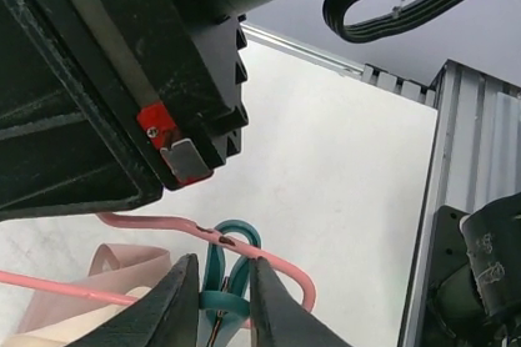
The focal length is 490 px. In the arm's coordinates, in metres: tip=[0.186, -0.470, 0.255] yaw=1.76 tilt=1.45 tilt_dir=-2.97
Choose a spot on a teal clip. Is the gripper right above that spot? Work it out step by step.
Teal clip: pixel (224, 305)
Going straight down, the gripper lands at: (225, 276)
Gap right in the image ≈ -0.001 m
Gap up in the image ≈ -0.010 m
Image right, in the arm's axes = (cos(yaw), sin(yaw)) = (cos(1.76), sin(1.76)) = (-0.188, 0.982)
Image up, in the arm's axes = (-sin(yaw), cos(yaw)) = (-0.982, -0.188)
Move = gap right × image right + gap up × image up = -0.001 × (-0.188, 0.982) + (-0.010) × (-0.982, -0.188) = (0.010, 0.001) m
New position = tip + move = (0.186, -0.470) + (0.010, 0.001) = (0.196, -0.469) m
Length of the move = √(0.010² + 0.001²) = 0.010 m
Lined up (within 0.02 m)? 0.010 < 0.02, so yes
